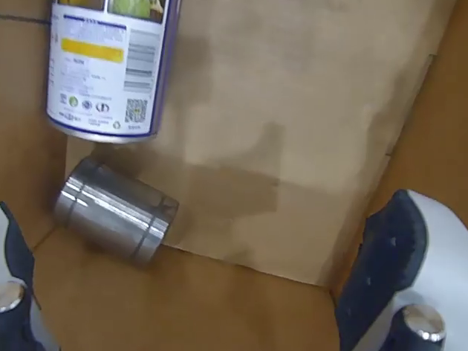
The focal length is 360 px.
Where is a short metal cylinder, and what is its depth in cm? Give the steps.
Position in the image: (115, 221)
Edge pixels: (64, 184), (165, 237)
Span in pixels = √((165 - 64)² + (237 - 184)²) = 114 px
True span ≈ 6.9 cm
Depth = focal length × true span / span in pixels = 360 × 6.9 / 114 = 21.8 cm
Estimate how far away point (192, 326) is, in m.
0.210
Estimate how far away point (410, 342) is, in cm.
6.6
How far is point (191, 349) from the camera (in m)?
0.194
